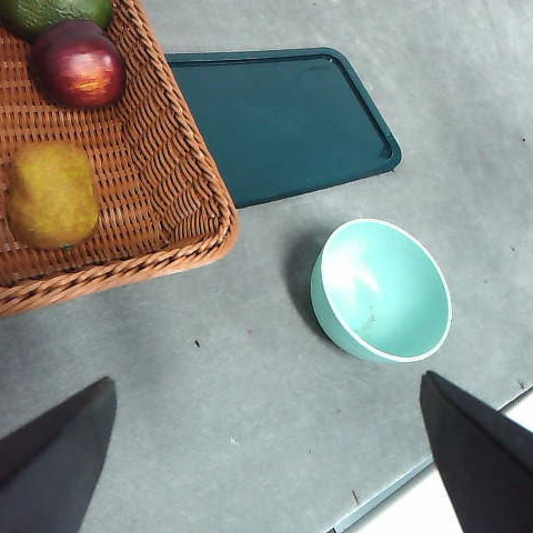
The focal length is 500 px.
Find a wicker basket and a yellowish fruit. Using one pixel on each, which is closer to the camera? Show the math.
Wicker basket: pixel (185, 156), depth ≈ 36.7 cm
Yellowish fruit: pixel (52, 194), depth ≈ 30.6 cm
Depths: 30.6 < 36.7
Answer: yellowish fruit
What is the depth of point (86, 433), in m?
0.105
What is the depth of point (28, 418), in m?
0.302
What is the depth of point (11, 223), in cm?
31.5
